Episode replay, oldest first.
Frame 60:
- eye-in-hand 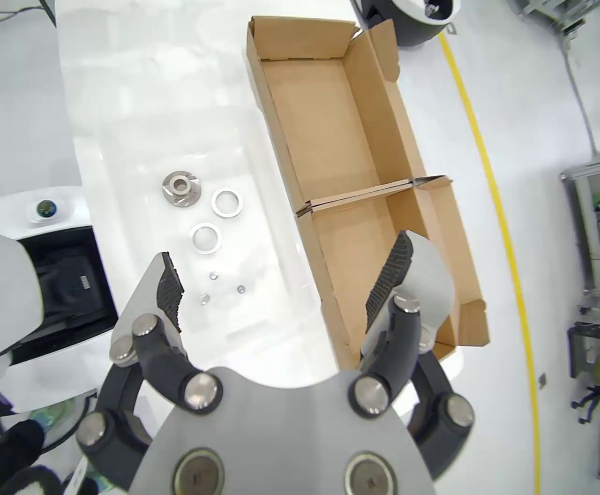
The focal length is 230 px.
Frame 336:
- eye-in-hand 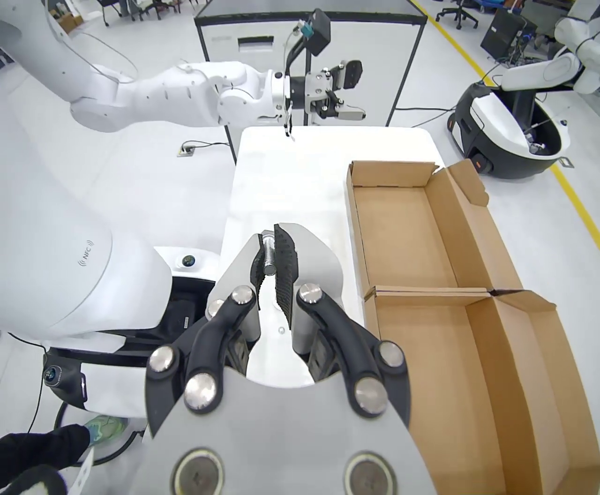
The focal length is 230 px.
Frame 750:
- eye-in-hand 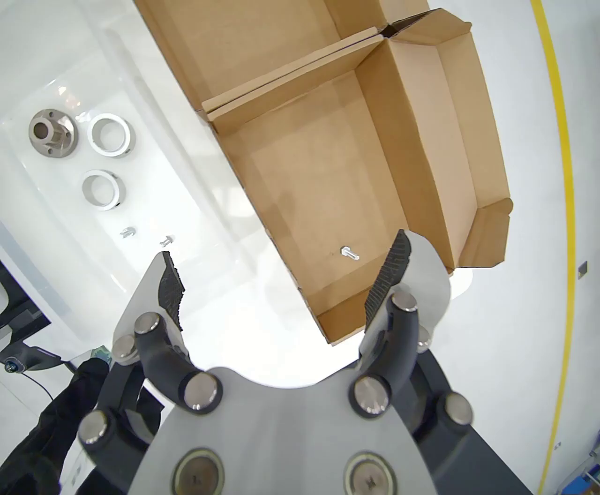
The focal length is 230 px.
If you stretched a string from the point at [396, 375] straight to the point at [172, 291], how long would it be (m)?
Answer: Roughly 0.094 m.
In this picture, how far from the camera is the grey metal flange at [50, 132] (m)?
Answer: I'd say 0.233 m.
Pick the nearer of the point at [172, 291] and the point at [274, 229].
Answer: The point at [172, 291] is in front.
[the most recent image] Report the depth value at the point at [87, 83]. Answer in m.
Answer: That's 0.246 m.
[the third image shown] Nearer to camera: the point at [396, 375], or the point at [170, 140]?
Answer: The point at [396, 375] is closest.
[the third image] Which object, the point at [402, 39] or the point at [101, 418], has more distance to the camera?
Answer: The point at [402, 39], by depth.
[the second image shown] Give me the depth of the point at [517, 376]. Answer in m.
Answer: About 0.312 m from the camera.
